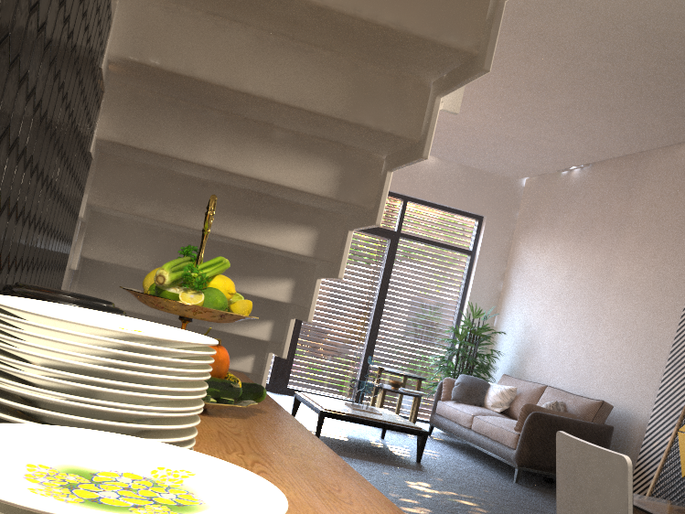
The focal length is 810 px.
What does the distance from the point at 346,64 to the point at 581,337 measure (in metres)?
7.45

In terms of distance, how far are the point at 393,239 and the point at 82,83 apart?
927 cm

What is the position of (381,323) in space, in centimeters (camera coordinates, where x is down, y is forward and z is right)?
(89, 1086, 52)

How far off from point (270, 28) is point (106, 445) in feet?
5.59

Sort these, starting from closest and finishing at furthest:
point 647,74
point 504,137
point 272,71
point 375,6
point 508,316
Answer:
point 375,6 < point 272,71 < point 647,74 < point 504,137 < point 508,316

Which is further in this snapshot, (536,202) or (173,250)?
(536,202)

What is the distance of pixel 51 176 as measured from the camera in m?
1.47

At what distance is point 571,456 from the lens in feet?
8.65

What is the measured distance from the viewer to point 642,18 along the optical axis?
5.34 metres

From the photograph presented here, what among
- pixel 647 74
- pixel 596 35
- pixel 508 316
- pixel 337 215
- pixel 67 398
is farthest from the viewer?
pixel 508 316

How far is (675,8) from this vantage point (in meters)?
5.11

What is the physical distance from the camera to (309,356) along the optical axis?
10591mm

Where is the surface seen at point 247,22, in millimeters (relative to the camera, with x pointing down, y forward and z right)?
(-603, 2096, -246)

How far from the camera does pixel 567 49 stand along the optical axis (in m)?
6.11

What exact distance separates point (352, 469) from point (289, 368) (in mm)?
9228

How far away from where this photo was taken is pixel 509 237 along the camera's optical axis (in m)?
11.2

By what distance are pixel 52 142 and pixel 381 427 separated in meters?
6.21

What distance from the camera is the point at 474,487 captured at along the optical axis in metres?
6.75

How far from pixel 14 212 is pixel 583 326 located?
336 inches

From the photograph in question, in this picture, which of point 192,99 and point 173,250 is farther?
point 173,250

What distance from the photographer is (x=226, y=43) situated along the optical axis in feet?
6.92

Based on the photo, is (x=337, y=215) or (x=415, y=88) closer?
(x=415, y=88)

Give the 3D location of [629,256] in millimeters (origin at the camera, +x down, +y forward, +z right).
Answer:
(-1, 8547, 2967)
